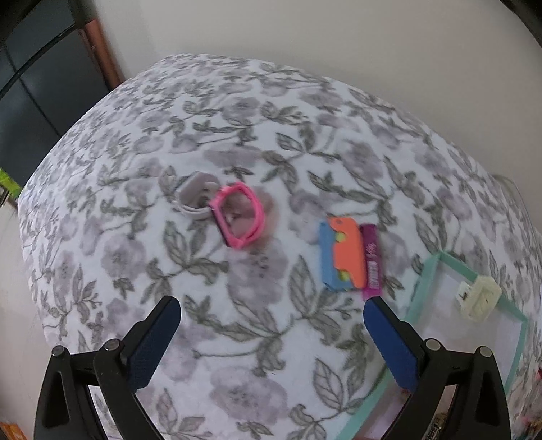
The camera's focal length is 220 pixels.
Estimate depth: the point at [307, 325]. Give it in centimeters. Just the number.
18
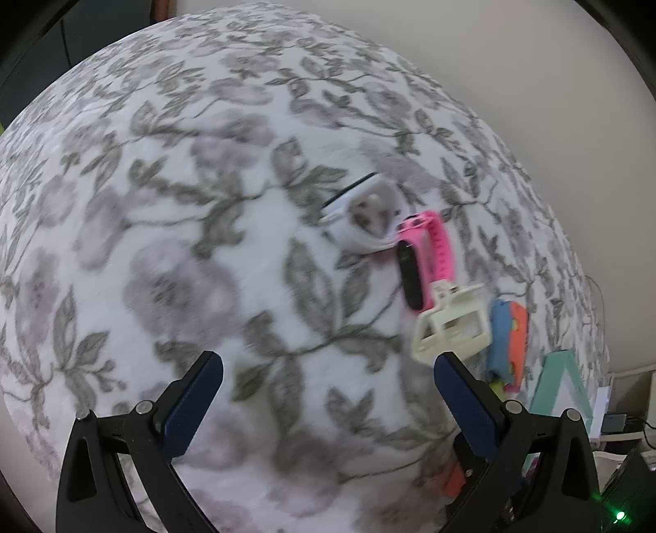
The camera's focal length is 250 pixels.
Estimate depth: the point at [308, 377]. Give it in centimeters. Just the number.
13
